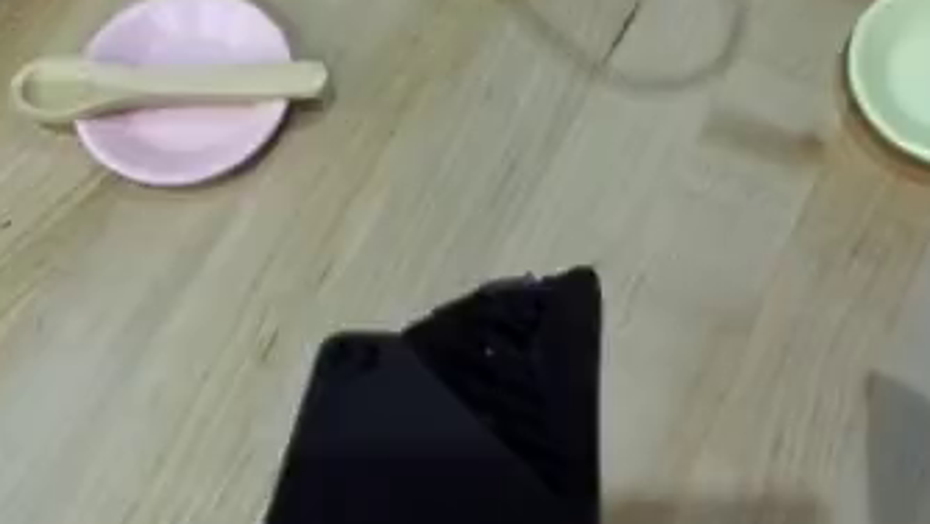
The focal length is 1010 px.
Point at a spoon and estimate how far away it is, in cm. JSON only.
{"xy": [65, 90], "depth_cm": 36.2}
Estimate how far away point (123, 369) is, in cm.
34.2
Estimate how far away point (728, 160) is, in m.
0.374
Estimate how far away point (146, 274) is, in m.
0.354
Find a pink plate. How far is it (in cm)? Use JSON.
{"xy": [187, 26], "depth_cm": 38.1}
